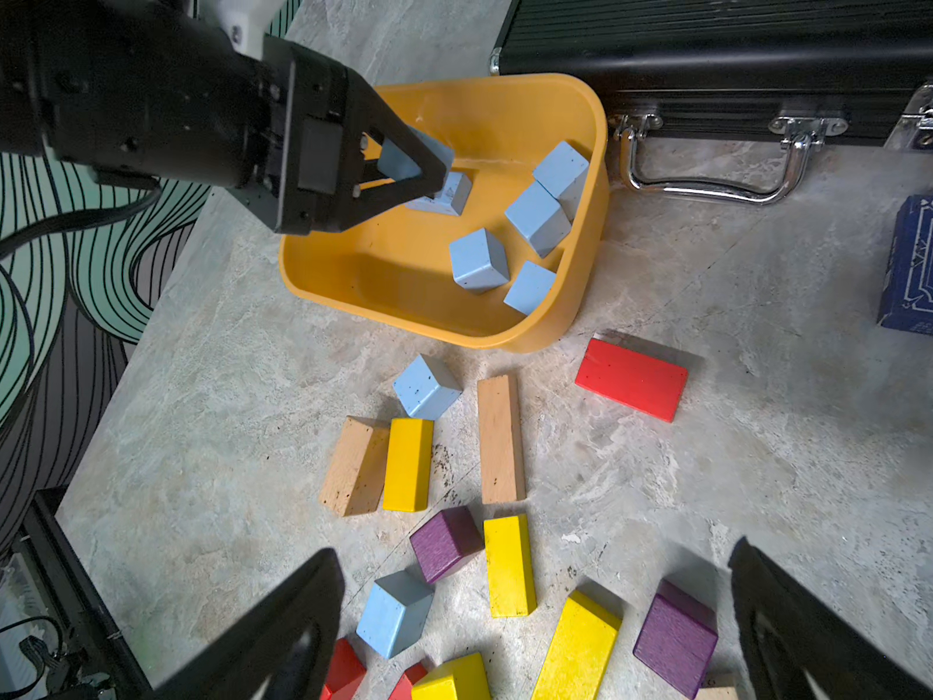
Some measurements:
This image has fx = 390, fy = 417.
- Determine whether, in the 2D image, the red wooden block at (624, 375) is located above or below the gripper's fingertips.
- above
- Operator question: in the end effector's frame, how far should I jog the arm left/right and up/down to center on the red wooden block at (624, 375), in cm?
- 5.6 cm right; 3.0 cm down
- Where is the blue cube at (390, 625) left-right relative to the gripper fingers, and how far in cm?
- 8.2 cm left
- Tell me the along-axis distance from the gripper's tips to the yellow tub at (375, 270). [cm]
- 26.9 cm
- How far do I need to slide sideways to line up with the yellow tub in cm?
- 13.4 cm left
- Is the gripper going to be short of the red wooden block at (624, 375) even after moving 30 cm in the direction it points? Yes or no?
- no
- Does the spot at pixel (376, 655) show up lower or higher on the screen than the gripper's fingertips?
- lower
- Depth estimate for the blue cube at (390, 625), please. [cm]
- 23.4 cm
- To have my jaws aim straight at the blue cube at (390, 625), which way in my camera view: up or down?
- down
